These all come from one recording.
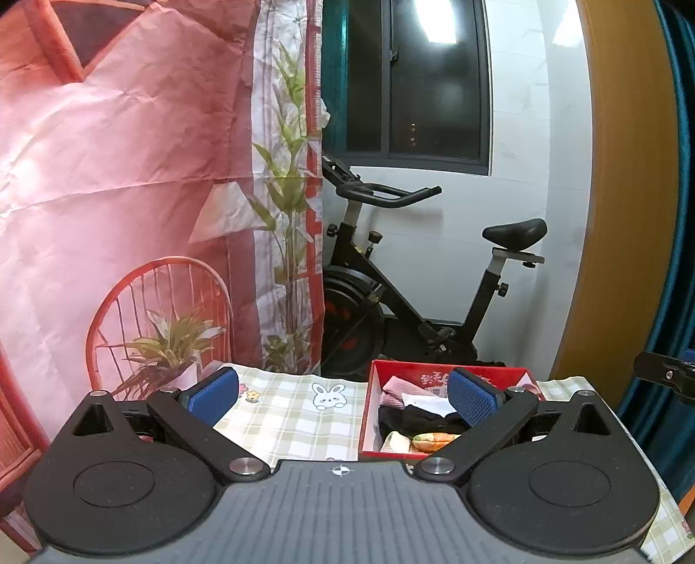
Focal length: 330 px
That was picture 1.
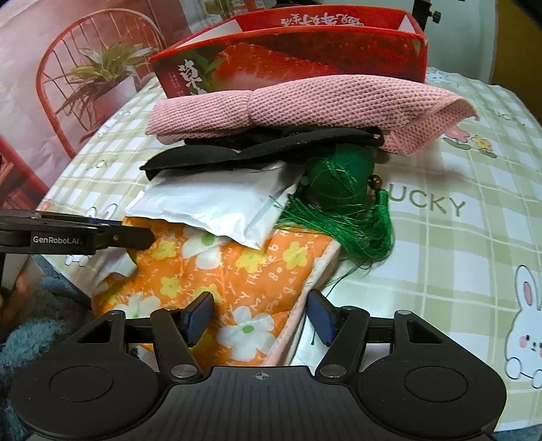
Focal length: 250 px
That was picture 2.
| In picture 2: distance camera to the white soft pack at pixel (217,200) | 19.7 centimetres. |
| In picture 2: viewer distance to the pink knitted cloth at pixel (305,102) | 18.8 centimetres. |
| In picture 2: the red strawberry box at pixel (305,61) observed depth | 18.2 centimetres. |
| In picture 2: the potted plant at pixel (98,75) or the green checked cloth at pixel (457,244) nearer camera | The green checked cloth. |
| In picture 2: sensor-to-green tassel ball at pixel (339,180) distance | 16.0 centimetres. |
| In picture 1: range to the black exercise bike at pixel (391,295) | 128.9 centimetres. |
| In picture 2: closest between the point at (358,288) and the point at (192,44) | The point at (358,288). |
